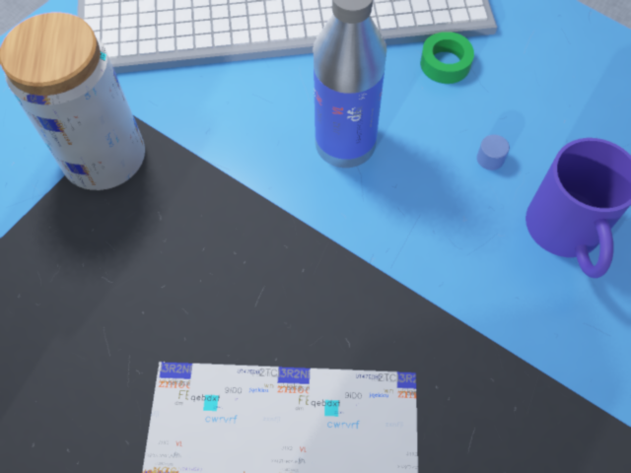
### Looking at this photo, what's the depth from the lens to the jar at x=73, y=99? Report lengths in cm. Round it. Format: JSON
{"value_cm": 52}

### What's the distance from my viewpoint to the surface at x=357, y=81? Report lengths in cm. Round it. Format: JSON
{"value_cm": 53}

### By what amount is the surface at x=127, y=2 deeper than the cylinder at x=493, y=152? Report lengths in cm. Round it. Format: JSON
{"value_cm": 10}

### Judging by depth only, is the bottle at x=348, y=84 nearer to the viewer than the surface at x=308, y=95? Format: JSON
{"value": true}

